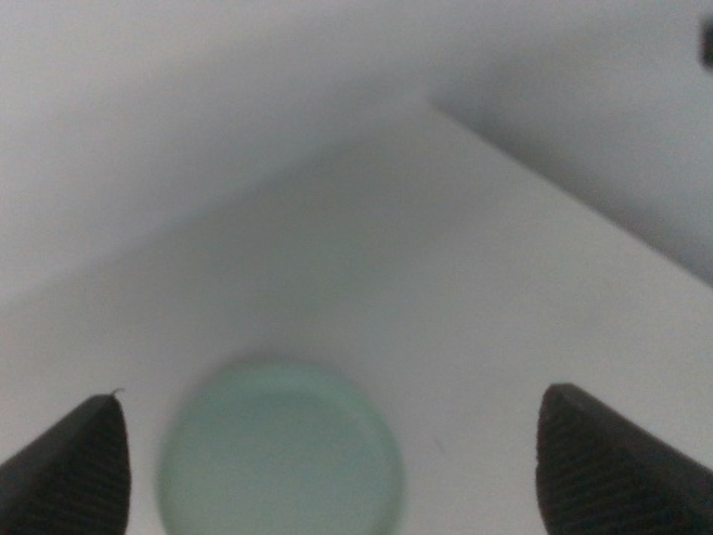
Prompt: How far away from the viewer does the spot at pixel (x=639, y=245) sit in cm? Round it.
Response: 77 centimetres

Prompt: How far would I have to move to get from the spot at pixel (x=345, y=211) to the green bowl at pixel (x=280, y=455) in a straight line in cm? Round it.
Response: 32 centimetres

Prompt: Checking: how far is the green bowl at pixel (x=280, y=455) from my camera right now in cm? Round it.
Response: 54 centimetres

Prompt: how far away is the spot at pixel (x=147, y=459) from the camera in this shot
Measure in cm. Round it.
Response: 54 centimetres

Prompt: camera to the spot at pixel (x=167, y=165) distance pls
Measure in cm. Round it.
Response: 65 centimetres

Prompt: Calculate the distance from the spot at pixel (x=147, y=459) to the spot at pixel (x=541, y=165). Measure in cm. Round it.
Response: 72 centimetres

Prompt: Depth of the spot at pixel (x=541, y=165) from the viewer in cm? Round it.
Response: 102 centimetres

